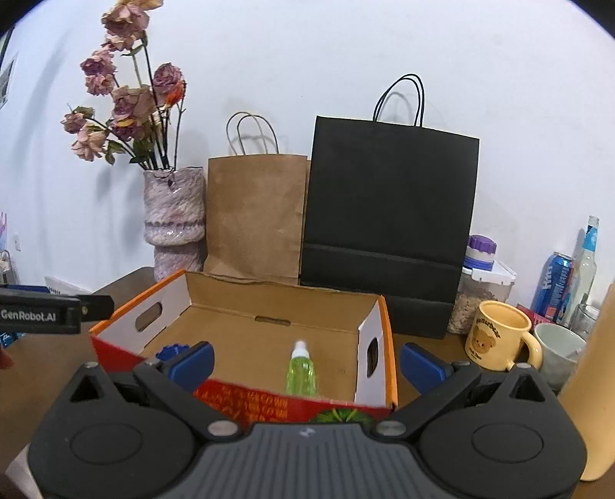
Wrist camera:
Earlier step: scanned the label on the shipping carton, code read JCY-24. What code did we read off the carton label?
JCY-24
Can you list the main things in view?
There's an open cardboard box with a green bottle in it, a brown bag, a black bag, a vase of flowers, a yellow mug, a blue can and a clear bottle, plus black gripper parts in front.
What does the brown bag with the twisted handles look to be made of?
It looks like brown kraft paper.
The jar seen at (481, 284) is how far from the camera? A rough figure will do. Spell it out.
forty-one centimetres
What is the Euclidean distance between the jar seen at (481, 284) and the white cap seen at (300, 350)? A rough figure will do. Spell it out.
thirty-one centimetres
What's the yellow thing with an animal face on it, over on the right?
It's a mug with a bear face on it.
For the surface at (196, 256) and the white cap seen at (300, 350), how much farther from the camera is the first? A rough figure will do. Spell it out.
twenty-two centimetres
